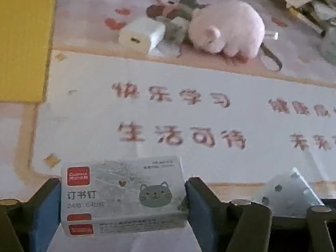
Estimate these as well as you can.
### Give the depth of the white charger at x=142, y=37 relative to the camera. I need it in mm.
Estimated at 450 mm.

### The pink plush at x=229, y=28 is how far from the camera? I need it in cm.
It's 46.3 cm away.

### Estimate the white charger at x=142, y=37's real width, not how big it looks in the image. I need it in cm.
Best guess: 4.8 cm.

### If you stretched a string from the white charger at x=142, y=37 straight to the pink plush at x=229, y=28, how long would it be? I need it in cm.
Approximately 11.7 cm.

